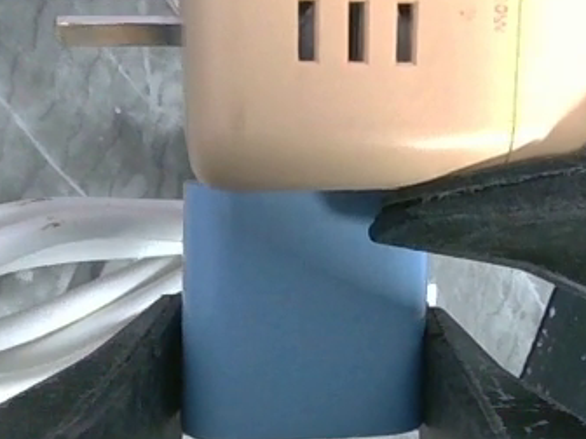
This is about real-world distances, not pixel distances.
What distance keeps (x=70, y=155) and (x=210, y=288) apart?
12.6 cm

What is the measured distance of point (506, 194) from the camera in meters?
0.101

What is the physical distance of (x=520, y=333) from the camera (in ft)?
1.128

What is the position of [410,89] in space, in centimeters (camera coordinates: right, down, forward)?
(1.5, -1.7, 9.6)

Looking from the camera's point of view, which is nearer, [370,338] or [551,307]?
[370,338]

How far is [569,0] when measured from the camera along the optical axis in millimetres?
96

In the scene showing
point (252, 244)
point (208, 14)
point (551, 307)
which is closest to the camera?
point (208, 14)

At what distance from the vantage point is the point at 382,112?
0.096m

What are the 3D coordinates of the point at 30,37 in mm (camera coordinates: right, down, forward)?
(-75, -52, 220)

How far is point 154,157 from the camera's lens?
9.58 inches

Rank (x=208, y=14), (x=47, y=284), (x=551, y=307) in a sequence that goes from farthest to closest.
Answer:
1. (x=551, y=307)
2. (x=47, y=284)
3. (x=208, y=14)

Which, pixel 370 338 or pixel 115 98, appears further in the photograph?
pixel 115 98

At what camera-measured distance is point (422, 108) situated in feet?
0.317

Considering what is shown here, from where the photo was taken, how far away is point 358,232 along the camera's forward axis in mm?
120

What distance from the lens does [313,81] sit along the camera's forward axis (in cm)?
9.4

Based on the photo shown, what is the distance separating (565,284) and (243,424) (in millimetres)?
58

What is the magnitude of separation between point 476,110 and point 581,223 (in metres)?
0.025

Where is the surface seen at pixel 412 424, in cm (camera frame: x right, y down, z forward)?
(2.0, 3.4, 12.5)

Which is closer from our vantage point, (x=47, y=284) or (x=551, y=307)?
(x=47, y=284)

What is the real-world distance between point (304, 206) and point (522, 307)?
0.822 feet

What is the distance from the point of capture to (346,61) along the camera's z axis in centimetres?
9.4
